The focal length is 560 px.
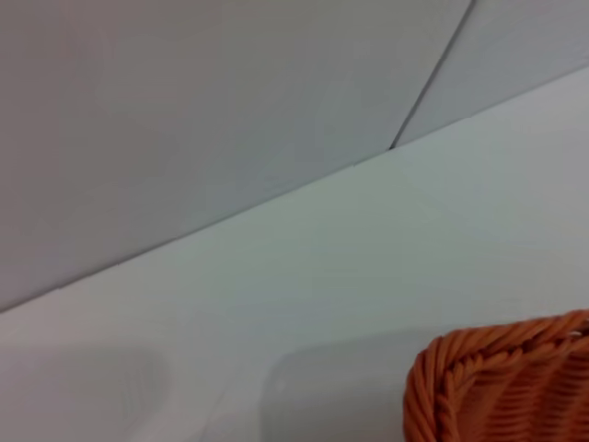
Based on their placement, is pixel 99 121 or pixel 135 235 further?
pixel 135 235

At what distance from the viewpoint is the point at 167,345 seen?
10.33 inches

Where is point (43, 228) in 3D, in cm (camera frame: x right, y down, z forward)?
(-9.6, 0.2, 22.2)

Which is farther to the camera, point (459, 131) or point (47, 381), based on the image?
point (459, 131)

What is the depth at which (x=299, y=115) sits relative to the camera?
10.56 inches

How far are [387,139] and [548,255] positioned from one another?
124 mm

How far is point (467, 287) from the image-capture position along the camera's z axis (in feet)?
1.06

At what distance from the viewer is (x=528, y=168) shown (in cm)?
40.0

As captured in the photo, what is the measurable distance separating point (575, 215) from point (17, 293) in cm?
34.2

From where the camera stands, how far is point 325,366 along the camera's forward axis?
0.899 feet

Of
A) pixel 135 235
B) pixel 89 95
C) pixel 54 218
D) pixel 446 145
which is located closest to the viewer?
pixel 89 95

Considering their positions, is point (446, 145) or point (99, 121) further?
point (446, 145)

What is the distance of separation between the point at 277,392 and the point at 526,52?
0.28 m

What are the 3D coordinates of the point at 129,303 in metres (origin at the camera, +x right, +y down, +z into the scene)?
(-0.076, 0.038, 0.270)

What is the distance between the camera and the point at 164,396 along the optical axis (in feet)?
0.81

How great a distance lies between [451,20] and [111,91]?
0.593 ft

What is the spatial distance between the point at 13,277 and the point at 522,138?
1.157 feet

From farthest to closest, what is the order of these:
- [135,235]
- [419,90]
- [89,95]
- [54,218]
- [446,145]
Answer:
[446,145] > [419,90] > [135,235] > [54,218] > [89,95]

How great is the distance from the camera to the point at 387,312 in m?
0.30

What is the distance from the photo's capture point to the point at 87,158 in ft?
0.67

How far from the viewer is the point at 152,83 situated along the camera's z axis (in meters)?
0.19

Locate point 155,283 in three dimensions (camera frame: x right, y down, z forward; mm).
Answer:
(-66, 30, 280)

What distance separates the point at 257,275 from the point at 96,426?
105mm
